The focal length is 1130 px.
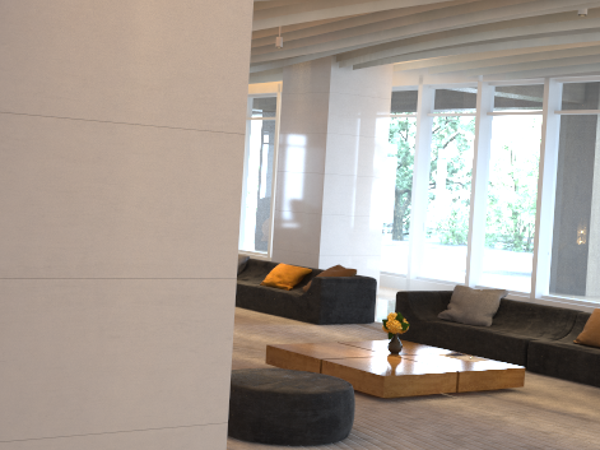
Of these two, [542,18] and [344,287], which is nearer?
[542,18]

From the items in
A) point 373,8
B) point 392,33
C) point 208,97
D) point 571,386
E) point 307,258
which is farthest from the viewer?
point 307,258

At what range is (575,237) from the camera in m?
16.8

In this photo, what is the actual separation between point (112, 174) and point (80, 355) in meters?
0.73

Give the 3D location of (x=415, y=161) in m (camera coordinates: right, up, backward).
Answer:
(1.96, 1.08, -19.26)

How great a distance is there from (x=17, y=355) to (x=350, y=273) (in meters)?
9.94

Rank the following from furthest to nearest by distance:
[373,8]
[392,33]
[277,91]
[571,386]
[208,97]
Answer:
1. [277,91]
2. [392,33]
3. [373,8]
4. [571,386]
5. [208,97]

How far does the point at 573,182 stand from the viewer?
1686 centimetres

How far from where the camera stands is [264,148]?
915 inches

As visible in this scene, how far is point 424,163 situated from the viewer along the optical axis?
1933cm

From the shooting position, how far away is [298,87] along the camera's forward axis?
58.7ft

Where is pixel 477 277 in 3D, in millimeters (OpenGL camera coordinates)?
(2839, -838, -18293)

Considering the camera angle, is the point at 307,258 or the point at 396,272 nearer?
the point at 307,258

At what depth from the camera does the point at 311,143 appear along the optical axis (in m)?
17.6

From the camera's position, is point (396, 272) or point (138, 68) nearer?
point (138, 68)

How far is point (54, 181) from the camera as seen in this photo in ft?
14.2

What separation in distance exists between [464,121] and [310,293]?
618 cm

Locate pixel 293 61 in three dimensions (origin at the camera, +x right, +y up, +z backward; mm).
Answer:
(-101, 2473, -17103)

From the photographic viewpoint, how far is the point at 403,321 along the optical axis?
1008 cm

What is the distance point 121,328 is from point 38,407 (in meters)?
0.45

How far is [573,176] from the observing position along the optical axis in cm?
1685

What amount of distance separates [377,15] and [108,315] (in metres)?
9.48

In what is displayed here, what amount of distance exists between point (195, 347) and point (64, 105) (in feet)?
3.85
